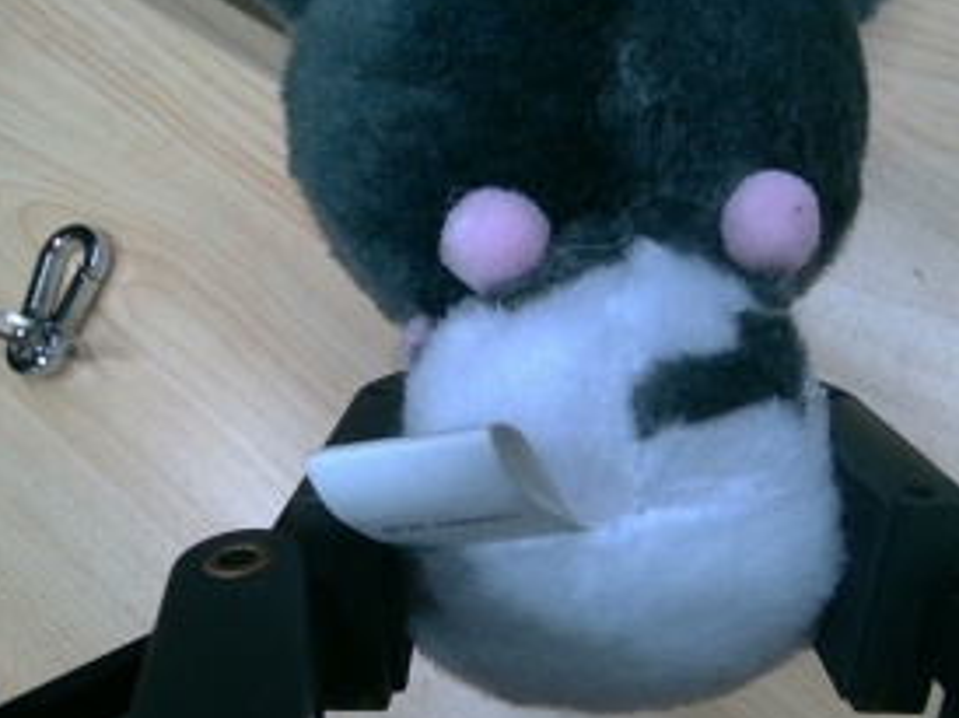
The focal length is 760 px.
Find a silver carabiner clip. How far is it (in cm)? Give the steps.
Position in the image: (36, 330)
Opposite edges: (7, 354), (110, 254)
Size in the image = sqrt((110 - 7)^2 + (354 - 254)^2) = 144 px
Real size ≈ 4.1 cm
Distance = focal length * real size / size in the image = 760 * 4.1 / 144 = 21.6 cm
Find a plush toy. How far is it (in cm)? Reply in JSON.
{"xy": [579, 145], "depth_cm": 7.1}
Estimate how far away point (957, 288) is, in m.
0.183
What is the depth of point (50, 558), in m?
0.215
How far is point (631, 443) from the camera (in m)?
0.072
